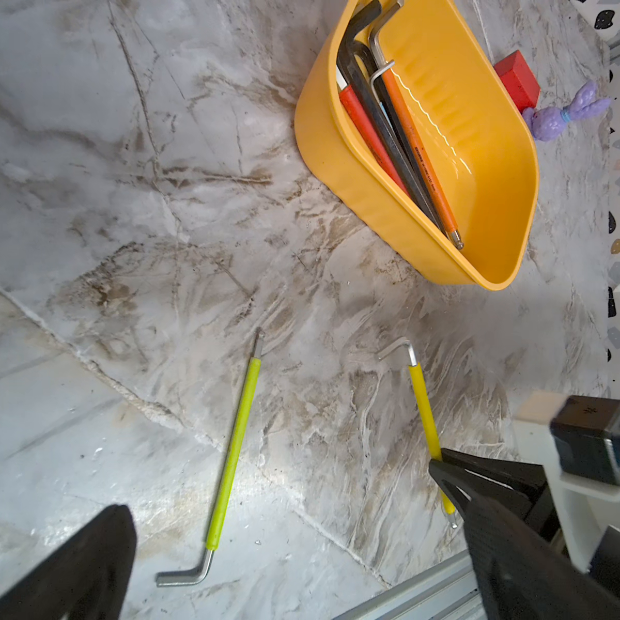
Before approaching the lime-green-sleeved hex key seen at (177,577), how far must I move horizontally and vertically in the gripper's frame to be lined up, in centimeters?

7.9 cm to the left, then 14.8 cm down

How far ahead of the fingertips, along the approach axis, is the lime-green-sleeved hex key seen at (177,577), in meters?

0.068 m

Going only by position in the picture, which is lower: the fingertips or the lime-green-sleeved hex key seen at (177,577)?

the lime-green-sleeved hex key seen at (177,577)

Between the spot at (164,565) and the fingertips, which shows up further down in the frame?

the spot at (164,565)

